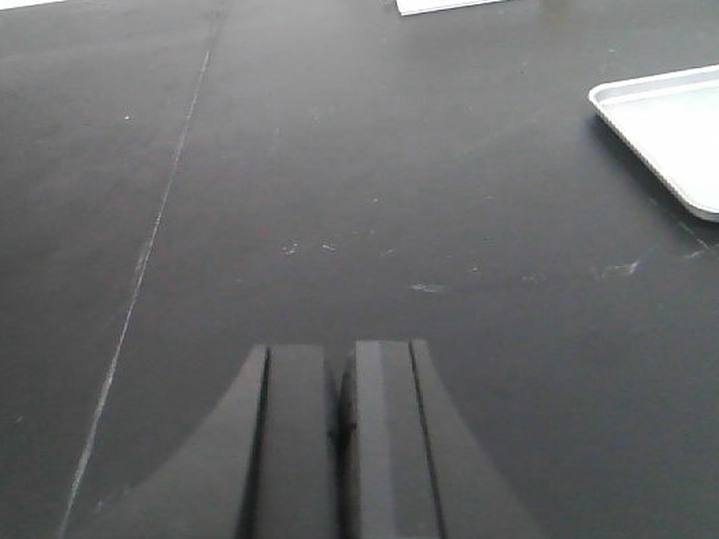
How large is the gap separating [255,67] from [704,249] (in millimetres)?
377

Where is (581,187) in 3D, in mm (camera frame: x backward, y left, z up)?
(-373, -122, 45)

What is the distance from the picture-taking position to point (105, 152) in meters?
0.471

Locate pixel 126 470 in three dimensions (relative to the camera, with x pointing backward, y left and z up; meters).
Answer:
(-0.270, 0.092, -0.078)

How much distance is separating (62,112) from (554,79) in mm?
383

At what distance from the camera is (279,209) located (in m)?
0.392

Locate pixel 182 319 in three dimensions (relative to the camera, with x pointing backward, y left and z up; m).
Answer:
(-0.330, 0.087, -0.025)

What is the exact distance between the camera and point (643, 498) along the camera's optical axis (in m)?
0.238

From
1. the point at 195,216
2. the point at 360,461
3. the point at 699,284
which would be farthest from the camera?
the point at 195,216

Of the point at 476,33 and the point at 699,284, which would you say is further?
the point at 476,33

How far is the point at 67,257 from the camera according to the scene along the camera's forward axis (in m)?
0.380

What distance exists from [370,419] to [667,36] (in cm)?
50.8

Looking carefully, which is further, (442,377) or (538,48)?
(538,48)

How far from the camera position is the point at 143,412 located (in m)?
0.290

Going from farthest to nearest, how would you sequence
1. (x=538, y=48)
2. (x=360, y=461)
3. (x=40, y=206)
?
(x=538, y=48), (x=40, y=206), (x=360, y=461)

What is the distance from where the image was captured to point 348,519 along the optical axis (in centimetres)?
8.1

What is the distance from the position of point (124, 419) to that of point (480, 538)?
246 millimetres

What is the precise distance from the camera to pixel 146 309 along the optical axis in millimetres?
339

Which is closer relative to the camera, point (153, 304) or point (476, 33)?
point (153, 304)

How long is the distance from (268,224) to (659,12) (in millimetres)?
376

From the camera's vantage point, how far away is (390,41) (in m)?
0.561

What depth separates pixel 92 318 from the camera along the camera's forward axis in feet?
1.108

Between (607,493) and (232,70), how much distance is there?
444 mm
